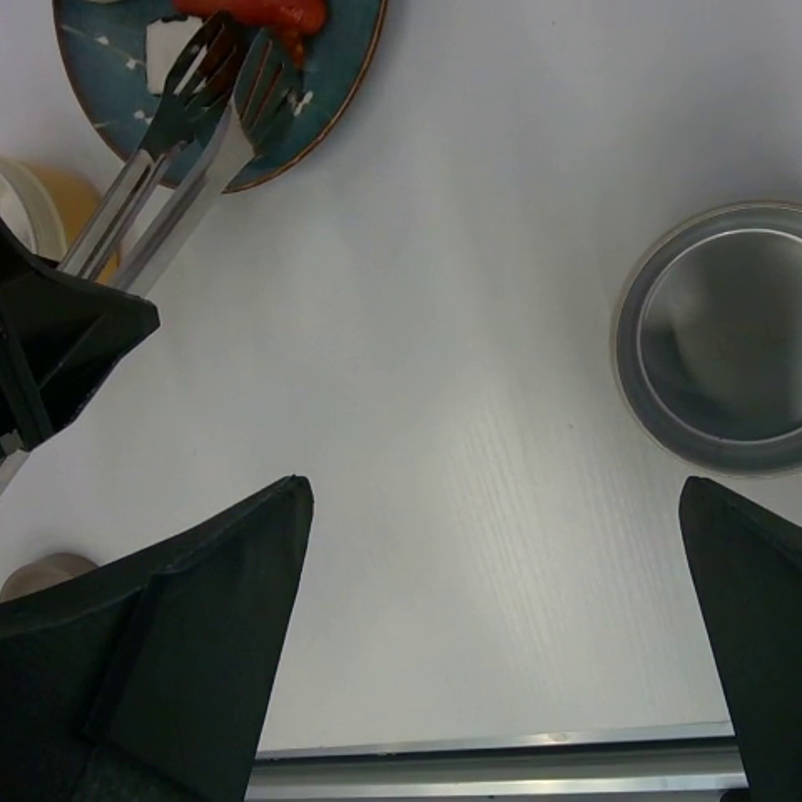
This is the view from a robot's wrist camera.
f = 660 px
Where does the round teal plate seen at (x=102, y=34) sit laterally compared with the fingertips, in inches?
Around 9.0in left.
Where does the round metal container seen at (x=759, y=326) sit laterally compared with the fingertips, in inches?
Around 4.8in right.
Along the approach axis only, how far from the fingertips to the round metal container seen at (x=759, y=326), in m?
It's 0.142m.
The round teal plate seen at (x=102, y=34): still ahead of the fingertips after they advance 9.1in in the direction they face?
Yes
